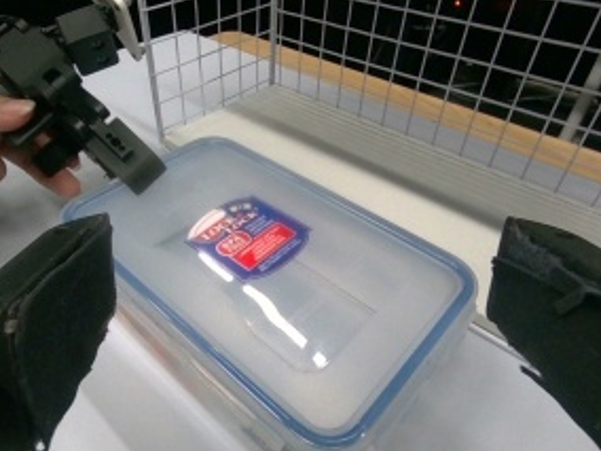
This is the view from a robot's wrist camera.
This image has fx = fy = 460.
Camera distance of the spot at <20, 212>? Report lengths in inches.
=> That's 13.0 inches.
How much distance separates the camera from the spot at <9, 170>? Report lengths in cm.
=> 37.0 centimeters from the camera.
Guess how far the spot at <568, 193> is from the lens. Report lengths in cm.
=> Roughly 38.7 centimeters from the viewpoint.
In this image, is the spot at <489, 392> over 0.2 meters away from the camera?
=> Yes
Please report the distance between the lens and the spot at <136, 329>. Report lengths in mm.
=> Around 260 millimeters.
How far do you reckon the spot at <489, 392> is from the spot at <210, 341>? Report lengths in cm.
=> Estimated: 16.0 centimeters.
